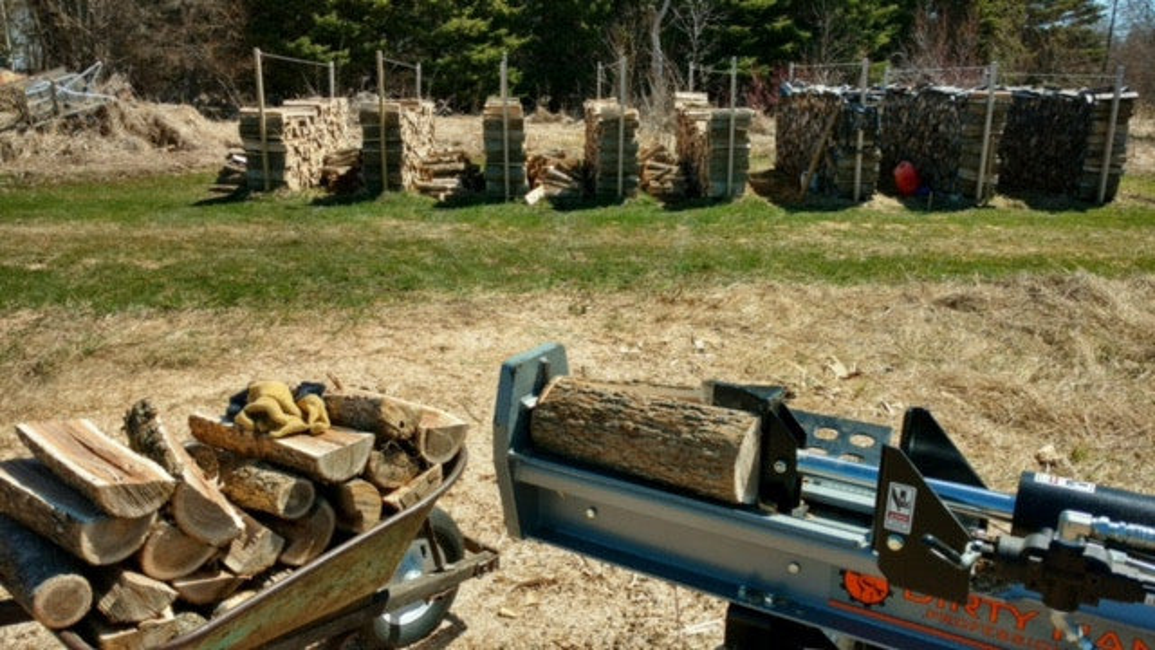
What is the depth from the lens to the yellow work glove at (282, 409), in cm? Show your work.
Edges: (236, 412), (330, 427)
True size across the view ≈ 33.0 cm
Size in the image = √((330 − 236)² + (427 − 412)²) = 95 px
Focal length ≈ 950 px
Depth = focal length × true size ÷ size in the image = 950 × 33.0 ÷ 95 = 330.0 cm
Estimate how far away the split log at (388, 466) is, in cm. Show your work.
Edges: (372, 450), (409, 483)
True size across the view ≈ 17.4 cm
Size in the image = √((409 − 372)² + (483 − 450)²) = 50 px
Depth = focal length × true size ÷ size in the image = 950 × 17.4 ÷ 50 = 330.6 cm
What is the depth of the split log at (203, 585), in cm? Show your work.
Edges: (179, 598), (238, 576)
True size across the view ≈ 19.4 cm
Size in the image = √((238 − 179)² + (598 − 576)²) = 63 px
Depth = focal length × true size ÷ size in the image = 950 × 19.4 ÷ 63 = 292.5 cm
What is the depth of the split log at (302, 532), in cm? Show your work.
Edges: (278, 557), (336, 520)
True size across the view ≈ 22.6 cm
Size in the image = √((336 − 278)² + (557 − 520)²) = 69 px
Depth = focal length × true size ÷ size in the image = 950 × 22.6 ÷ 69 = 311.2 cm
